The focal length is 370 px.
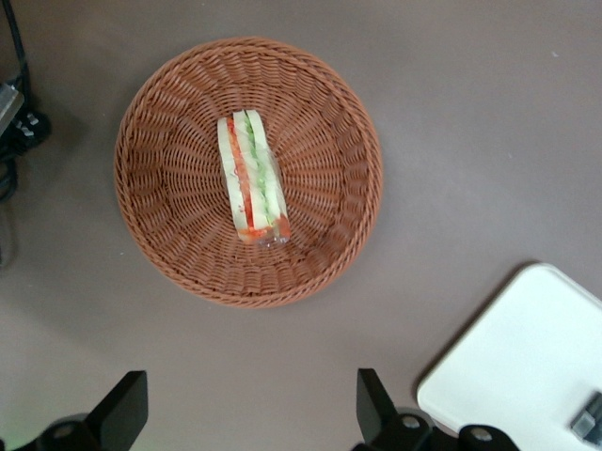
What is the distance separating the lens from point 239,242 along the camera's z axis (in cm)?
45.3

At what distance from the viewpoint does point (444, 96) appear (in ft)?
1.401

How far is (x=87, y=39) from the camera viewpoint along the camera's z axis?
16.27 inches

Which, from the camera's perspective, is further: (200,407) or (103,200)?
(200,407)

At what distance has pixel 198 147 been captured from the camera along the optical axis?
1.390 feet

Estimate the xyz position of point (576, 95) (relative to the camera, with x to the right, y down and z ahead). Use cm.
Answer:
(32.0, -15.9, 42.6)

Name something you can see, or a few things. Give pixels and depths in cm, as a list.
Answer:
- sandwich (252, 176): 35.2 cm
- basket (159, 121): 40.5 cm

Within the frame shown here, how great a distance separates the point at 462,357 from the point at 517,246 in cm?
17.0

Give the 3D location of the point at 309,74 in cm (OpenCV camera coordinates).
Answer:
(0.7, -15.9, 37.1)

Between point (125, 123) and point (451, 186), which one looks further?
point (451, 186)

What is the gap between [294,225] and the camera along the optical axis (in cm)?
44.8

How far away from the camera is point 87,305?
492mm

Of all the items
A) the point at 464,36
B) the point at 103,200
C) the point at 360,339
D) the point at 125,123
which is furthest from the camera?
the point at 360,339

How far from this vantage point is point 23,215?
0.462 metres

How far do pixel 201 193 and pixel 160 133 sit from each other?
0.081 meters

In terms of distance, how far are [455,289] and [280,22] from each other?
39.7cm

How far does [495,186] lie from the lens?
0.452 metres

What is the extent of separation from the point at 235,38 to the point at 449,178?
0.959 ft
